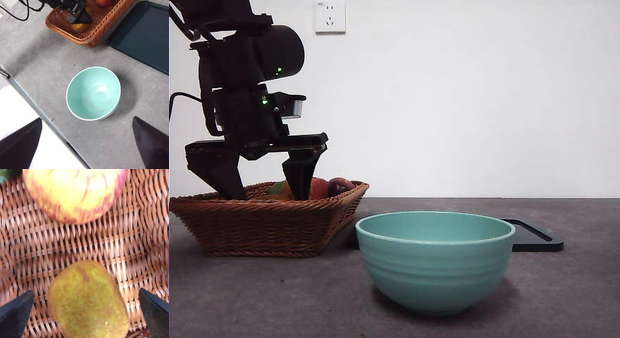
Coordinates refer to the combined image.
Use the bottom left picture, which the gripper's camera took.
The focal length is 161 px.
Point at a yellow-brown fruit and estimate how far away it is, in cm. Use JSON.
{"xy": [87, 301], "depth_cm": 11.0}
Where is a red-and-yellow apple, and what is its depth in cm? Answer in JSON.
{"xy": [75, 190], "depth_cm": 9.4}
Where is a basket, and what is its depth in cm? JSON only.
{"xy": [155, 240], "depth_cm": 14.7}
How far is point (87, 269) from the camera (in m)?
0.115
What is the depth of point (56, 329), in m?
0.157
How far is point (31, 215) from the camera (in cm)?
15.7
